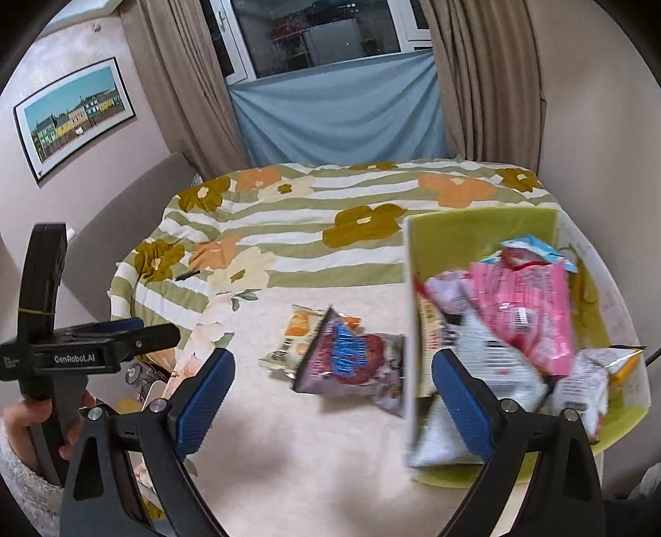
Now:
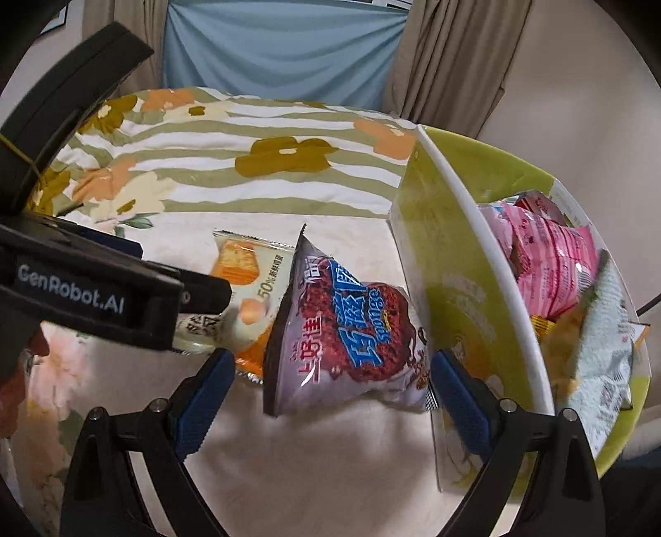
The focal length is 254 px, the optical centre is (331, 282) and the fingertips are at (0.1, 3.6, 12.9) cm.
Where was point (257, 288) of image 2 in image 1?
[306, 338]
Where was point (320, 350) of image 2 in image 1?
[321, 365]
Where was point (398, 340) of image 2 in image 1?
[370, 365]
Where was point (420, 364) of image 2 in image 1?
[386, 380]
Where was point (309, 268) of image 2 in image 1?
[327, 327]
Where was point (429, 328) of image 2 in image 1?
[415, 359]
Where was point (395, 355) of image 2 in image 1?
[365, 372]
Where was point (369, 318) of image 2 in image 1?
[355, 352]
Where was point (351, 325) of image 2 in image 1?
[341, 356]
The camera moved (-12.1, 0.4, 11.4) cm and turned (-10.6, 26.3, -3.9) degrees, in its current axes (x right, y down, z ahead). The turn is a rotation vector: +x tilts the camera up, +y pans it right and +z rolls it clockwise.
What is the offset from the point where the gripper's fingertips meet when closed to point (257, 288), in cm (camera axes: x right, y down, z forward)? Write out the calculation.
In image 1: (306, 338)
Lens distortion: small
With the camera's turn undone = (306, 338) rotated by (10.6, -26.3, 3.9) degrees = (172, 288)
Disparity in x = 172 - 257 = -85 px
Pixels from centre = 172 - 331 = -159 px
Depth = (focal length * move right - pixels from centre * move ahead) / disparity = (254 * (-12.1) - (-159) * 11.4) / (-85) = (-3073.4 - (-1812.6)) / (-85) = -1260.8 / (-85) = 14.8 cm
Right of the camera = (x - centre x) * depth / focal length = (257 - 331) * 14.8 / 254 = -4.3 cm
Down from the camera = (y - centre y) * depth / focal length = (288 - 282) * 14.8 / 254 = 0.3 cm
From the fingertips = (right, down, depth) - fingertips = (-4.3, 0.3, 14.8) - (0.1, 3.6, 12.9) = (-4.4, -3.3, 1.9) cm
Between the fingers? no
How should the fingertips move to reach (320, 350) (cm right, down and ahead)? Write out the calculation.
In image 1: (321, 365)
Lens distortion: small
With the camera's turn undone = (321, 365) rotated by (10.6, -26.3, 3.9) degrees = (191, 317)
Disparity in x = 191 - 320 = -129 px
Pixels from centre = 191 - 331 = -140 px
Depth = (focal length * move right - pixels from centre * move ahead) / disparity = (254 * (-12.1) - (-140) * 11.4) / (-129) = (-3073.4 - (-1596)) / (-129) = -1477.4 / (-129) = 11.5 cm
Right of the camera = (x - centre x) * depth / focal length = (320 - 331) * 11.5 / 254 = -0.5 cm
Down from the camera = (y - centre y) * depth / focal length = (350 - 282) * 11.5 / 254 = 3.1 cm
From the fingertips = (right, down, depth) - fingertips = (-0.5, 3.1, 11.5) - (0.1, 3.6, 12.9) = (-0.6, -0.5, -1.4) cm
Between the fingers? yes
